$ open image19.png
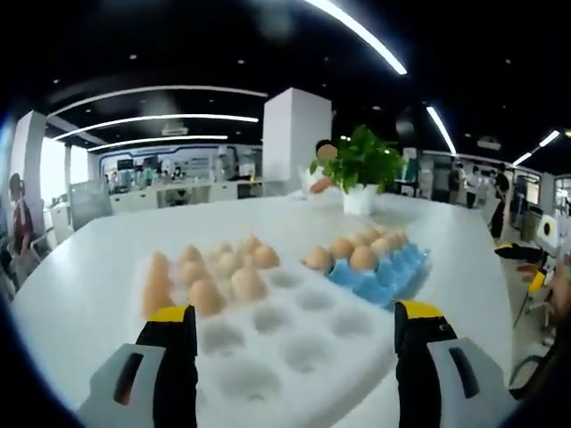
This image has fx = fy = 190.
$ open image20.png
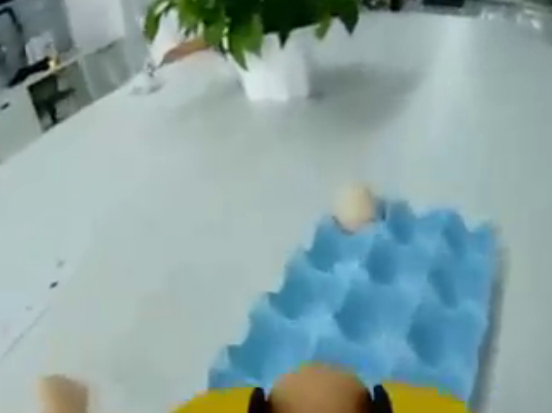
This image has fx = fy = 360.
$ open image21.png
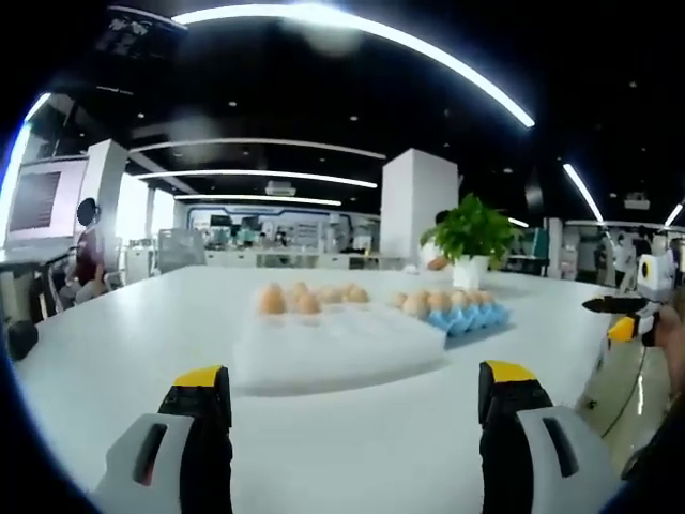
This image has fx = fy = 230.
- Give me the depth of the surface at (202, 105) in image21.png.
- About 199 centimetres
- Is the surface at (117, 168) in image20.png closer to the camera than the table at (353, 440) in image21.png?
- No
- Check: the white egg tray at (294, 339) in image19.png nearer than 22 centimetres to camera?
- Yes
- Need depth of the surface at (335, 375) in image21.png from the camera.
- About 21 centimetres
